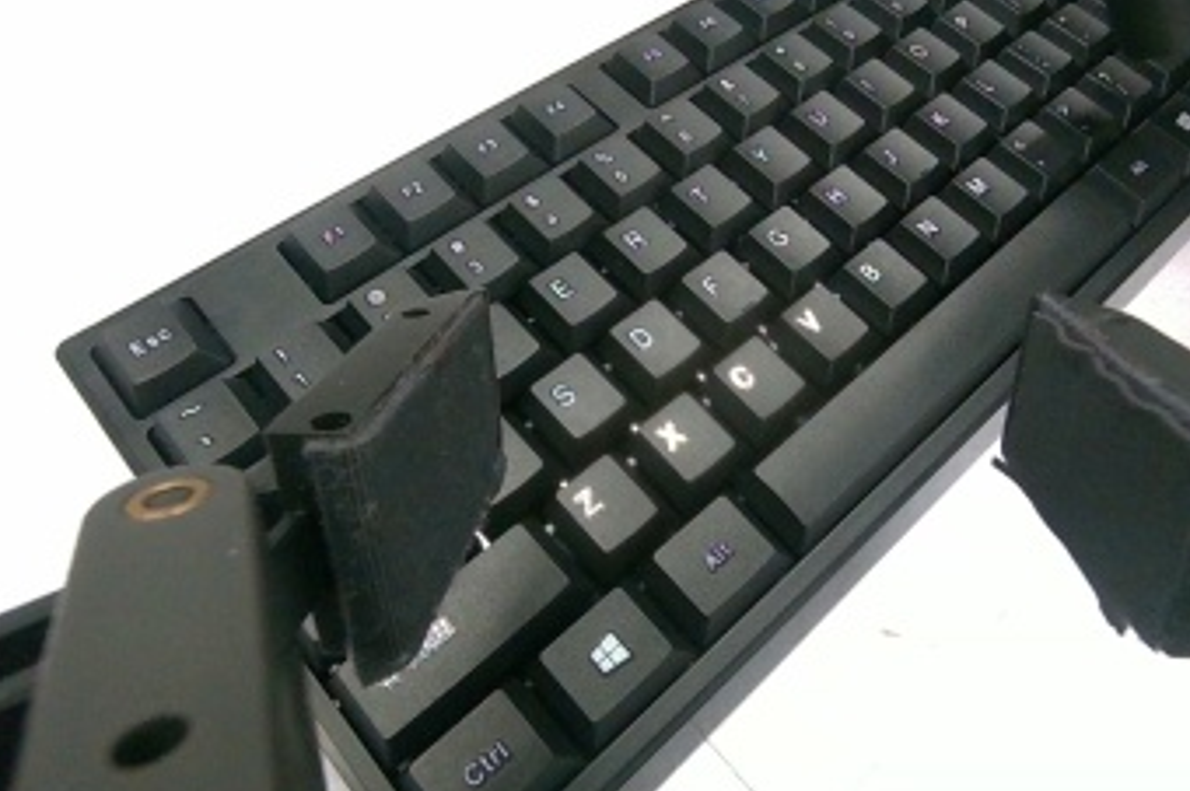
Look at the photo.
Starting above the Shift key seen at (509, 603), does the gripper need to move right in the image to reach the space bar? Yes
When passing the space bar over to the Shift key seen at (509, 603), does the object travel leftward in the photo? Yes
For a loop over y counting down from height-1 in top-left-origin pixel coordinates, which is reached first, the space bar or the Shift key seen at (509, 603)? The Shift key
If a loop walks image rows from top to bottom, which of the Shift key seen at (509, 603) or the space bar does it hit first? The space bar
